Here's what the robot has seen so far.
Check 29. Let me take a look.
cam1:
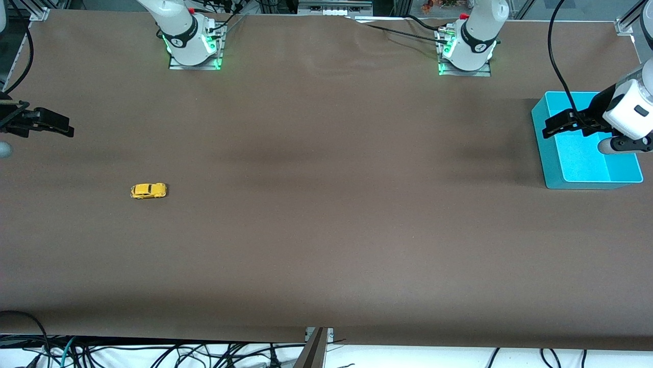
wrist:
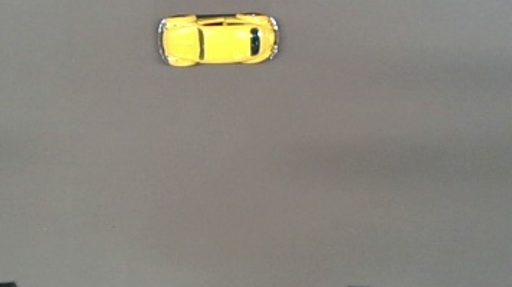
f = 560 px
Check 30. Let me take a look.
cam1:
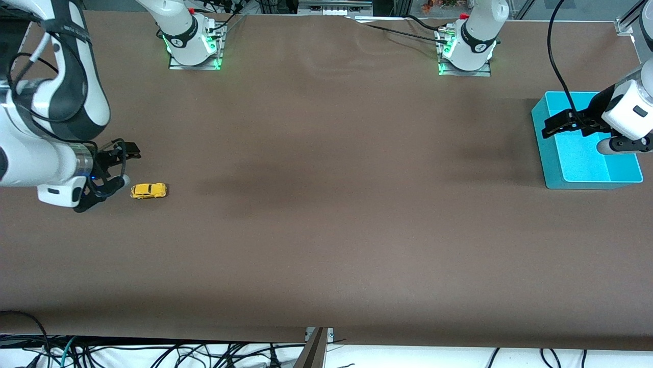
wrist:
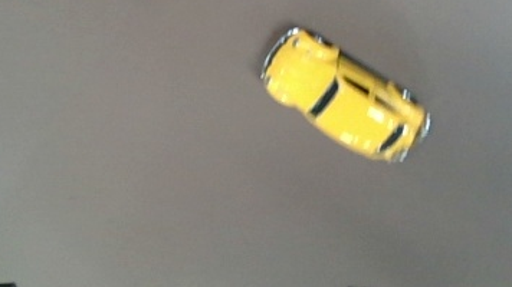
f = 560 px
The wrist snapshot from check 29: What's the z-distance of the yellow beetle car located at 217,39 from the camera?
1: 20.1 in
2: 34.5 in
1: 20.1 in
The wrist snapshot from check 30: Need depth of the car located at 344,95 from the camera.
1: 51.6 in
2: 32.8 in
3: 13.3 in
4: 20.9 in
3: 13.3 in
